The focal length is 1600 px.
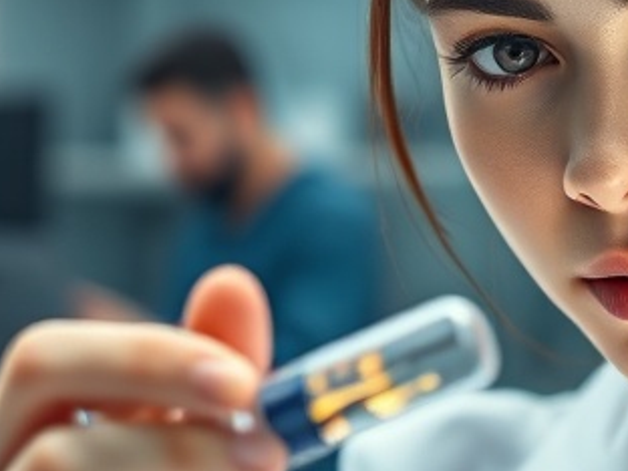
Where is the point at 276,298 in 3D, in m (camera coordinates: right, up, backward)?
(-0.08, -0.13, -3.36)

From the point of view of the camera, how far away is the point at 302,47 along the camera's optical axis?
5.07 metres

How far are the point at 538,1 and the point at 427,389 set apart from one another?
0.78ft

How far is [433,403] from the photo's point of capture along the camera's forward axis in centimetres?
114

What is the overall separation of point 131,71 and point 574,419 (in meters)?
4.35

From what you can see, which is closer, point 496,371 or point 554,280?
point 496,371

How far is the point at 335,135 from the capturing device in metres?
4.87

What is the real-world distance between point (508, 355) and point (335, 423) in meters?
3.65

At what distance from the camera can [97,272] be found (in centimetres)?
536

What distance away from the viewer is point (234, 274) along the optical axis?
72 cm

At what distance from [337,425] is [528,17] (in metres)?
0.25

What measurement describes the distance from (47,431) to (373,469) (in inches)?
17.7

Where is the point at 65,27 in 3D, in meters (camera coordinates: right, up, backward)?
(-0.85, 0.71, -5.48)

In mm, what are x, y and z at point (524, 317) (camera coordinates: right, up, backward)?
(535, -207, -4065)

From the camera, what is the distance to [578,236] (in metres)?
0.79

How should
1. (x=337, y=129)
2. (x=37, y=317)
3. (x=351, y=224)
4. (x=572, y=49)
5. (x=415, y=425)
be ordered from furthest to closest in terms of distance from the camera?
1. (x=337, y=129)
2. (x=351, y=224)
3. (x=37, y=317)
4. (x=415, y=425)
5. (x=572, y=49)

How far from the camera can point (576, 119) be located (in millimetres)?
774

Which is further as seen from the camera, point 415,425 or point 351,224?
point 351,224

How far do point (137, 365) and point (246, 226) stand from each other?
9.43 ft

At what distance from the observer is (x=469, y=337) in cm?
63

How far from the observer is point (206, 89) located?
375cm

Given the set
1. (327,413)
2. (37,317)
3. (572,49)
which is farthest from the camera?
(37,317)
